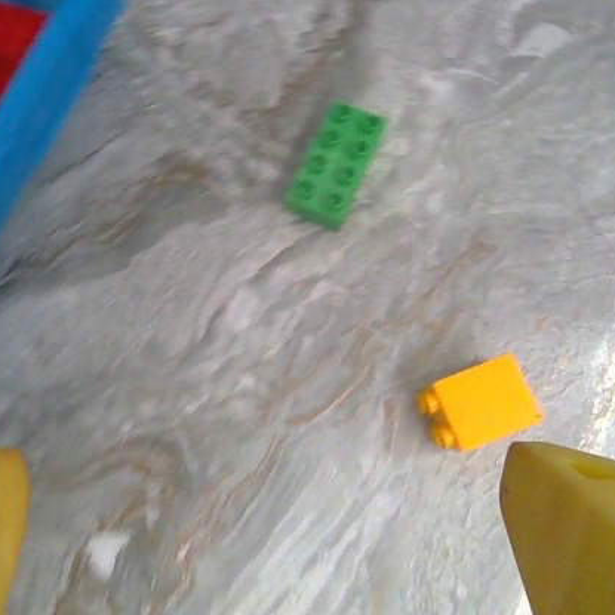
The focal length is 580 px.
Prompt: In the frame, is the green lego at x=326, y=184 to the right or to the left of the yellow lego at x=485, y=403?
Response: left

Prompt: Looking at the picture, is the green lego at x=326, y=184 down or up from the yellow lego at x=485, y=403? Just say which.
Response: up

